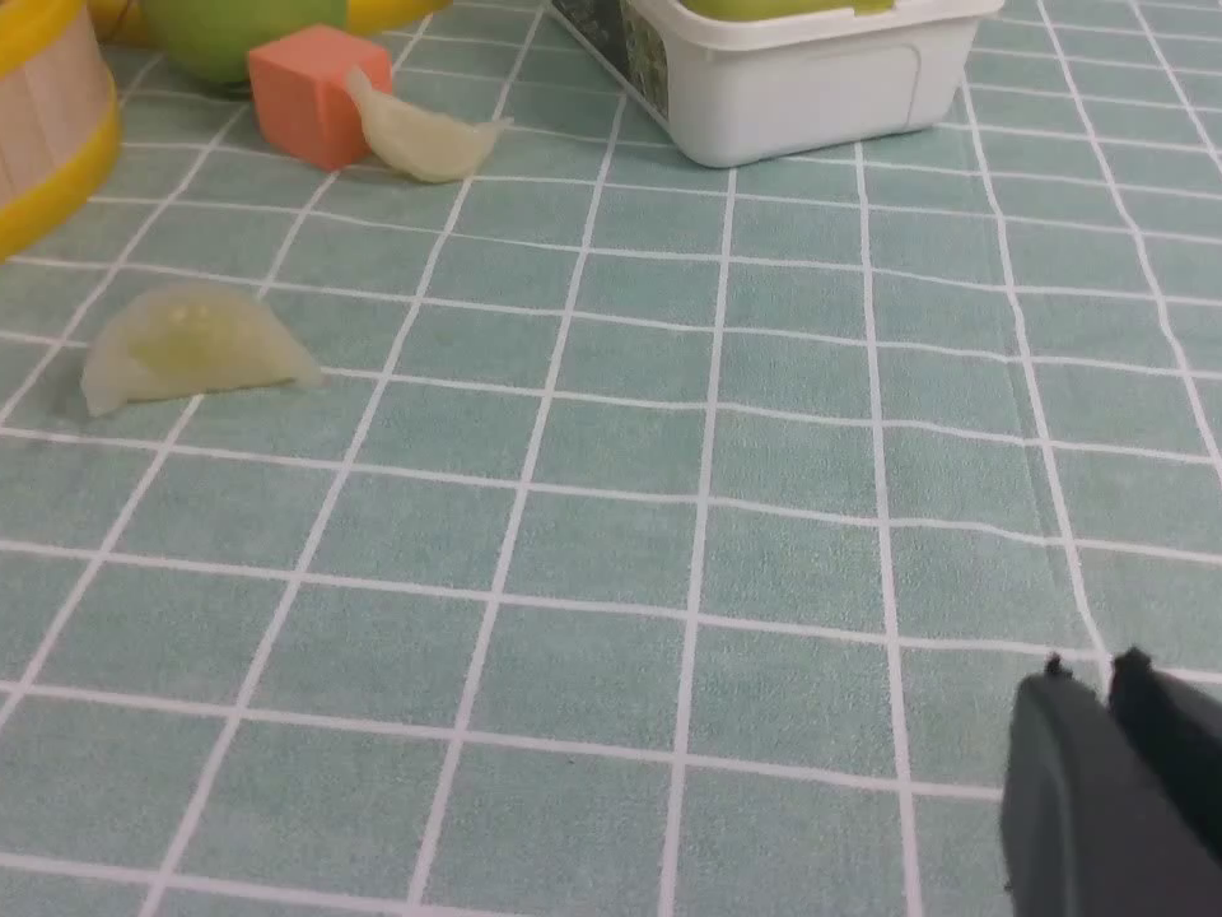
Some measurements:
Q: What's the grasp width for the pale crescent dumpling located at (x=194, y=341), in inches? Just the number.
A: 1.2
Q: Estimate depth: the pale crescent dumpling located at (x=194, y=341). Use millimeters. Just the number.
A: 320
